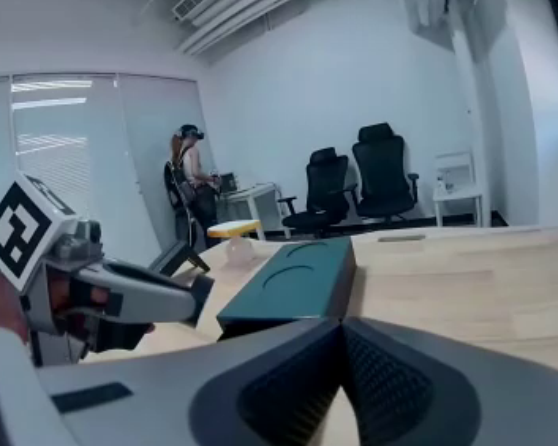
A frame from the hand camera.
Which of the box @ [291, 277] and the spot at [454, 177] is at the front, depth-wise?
The box @ [291, 277], it seems.
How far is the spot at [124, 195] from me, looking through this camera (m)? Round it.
2.49 m from the camera.
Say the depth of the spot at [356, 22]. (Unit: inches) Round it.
Maybe 75 in.
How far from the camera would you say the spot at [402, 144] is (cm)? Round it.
It's 201 cm away.
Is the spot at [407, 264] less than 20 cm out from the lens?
No
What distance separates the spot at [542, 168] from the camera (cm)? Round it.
Approximately 74 cm.
